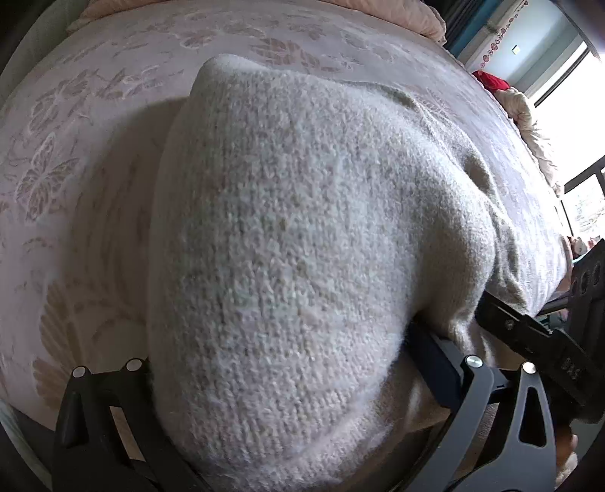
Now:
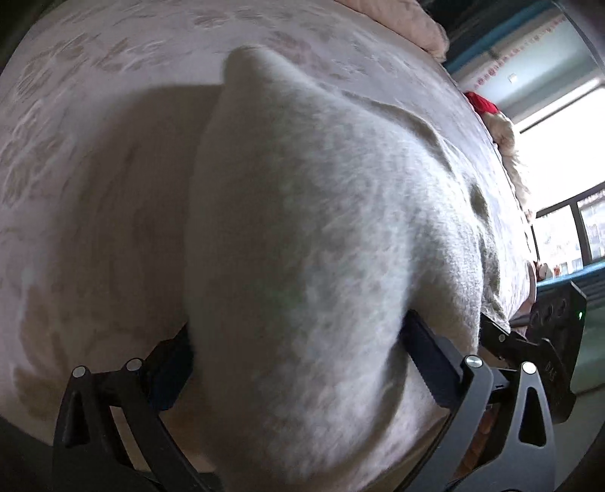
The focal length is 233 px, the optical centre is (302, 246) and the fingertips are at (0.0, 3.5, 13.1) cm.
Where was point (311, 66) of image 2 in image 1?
[301, 63]
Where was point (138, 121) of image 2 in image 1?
[137, 140]
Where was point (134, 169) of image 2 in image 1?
[137, 177]
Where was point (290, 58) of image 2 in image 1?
[280, 59]
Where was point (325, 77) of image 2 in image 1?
[316, 71]
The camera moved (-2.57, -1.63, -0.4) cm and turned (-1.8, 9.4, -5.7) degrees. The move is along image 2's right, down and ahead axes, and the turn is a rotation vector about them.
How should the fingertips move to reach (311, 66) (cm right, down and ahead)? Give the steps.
Match in image 1: (301, 63)
Lens distortion: large, but it mostly cancels out here
Corrected for the turn = (301, 63) rotated by (1.8, -9.4, 5.7) degrees = (281, 48)
Disparity in x = 281 − 311 = -30 px
Pixels from centre = 281 − 302 = -21 px
Depth = (focal length × move right − pixels from centre × move ahead) / disparity = (233 × (-2.57) − (-21) × (-0.4)) / (-30) = (-598.81 − 8.4) / (-30) = -607.21 / (-30) = 20.2 cm
Right of the camera ≈ 1.0 cm
Down from the camera ≈ -20.1 cm
From the fingertips = (right, down, depth) − fingertips = (1.0, -20.1, 20.2) − (0.0, 3.5, 13.1) = (1.0, -23.6, 7.1) cm
If I closed now, would that point be between the fingertips? no
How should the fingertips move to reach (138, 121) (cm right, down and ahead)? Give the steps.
Match in image 1: (137, 140)
Lens distortion: too large to triangulate
Depth ≈ 11.7 cm
Right of the camera ≈ -11.7 cm
Down from the camera ≈ -8.9 cm
From the fingertips = (right, down, depth) − fingertips = (-11.7, -8.9, 11.7) − (0.0, 3.5, 13.1) = (-11.7, -12.4, -1.4) cm
If I closed now, would that point be between the fingertips? no
